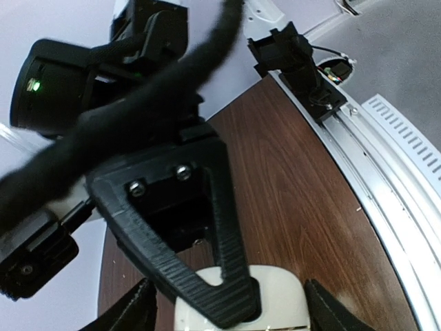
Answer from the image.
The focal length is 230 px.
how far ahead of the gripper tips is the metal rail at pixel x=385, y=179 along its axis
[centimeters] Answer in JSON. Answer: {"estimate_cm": 16.3}
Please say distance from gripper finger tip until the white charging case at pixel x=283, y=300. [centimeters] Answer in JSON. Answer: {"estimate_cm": 2.8}
